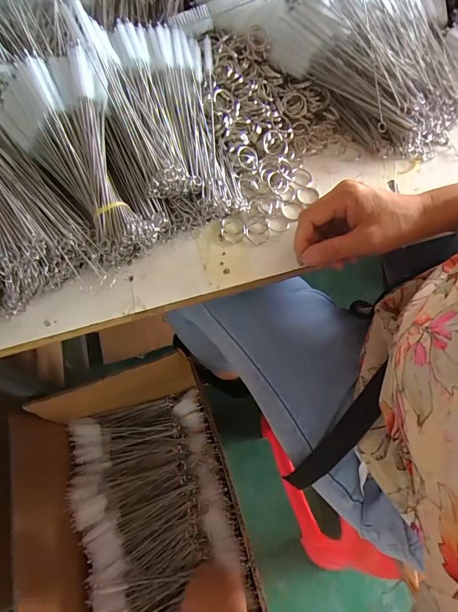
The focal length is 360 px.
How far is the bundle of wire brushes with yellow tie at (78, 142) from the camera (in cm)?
34.1
